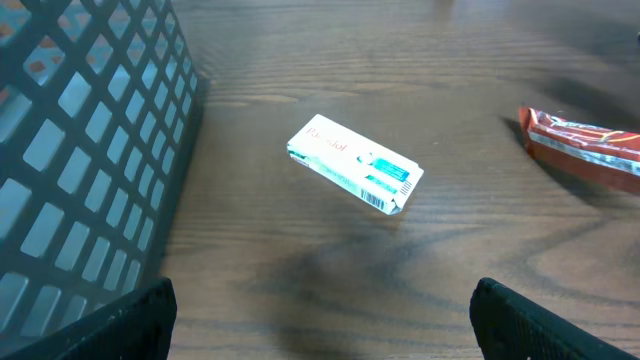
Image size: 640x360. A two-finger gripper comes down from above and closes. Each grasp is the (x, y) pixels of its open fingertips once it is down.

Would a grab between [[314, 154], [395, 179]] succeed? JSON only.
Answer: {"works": false, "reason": "too_narrow"}

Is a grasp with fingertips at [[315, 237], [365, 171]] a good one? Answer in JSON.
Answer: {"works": false, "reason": "finger_hits_object"}

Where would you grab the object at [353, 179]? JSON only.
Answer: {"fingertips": [[325, 197], [378, 139]]}

